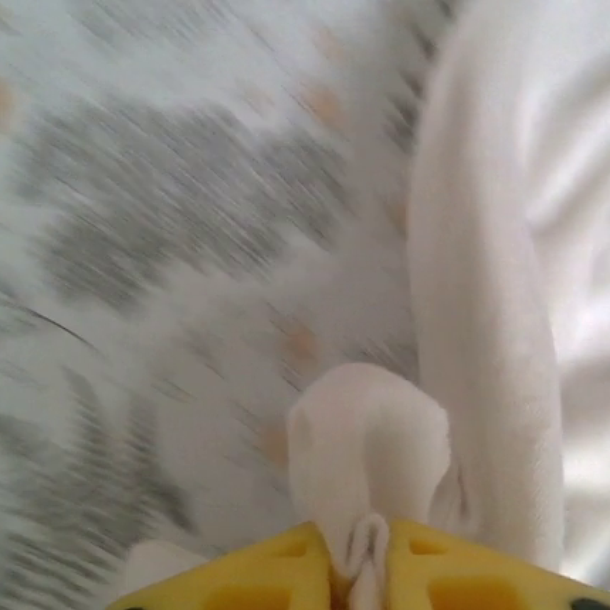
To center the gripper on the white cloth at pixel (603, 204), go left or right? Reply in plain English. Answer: In this image, the white cloth at pixel (603, 204) sits on the gripper's right.
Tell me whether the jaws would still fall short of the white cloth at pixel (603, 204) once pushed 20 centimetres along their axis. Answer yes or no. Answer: No
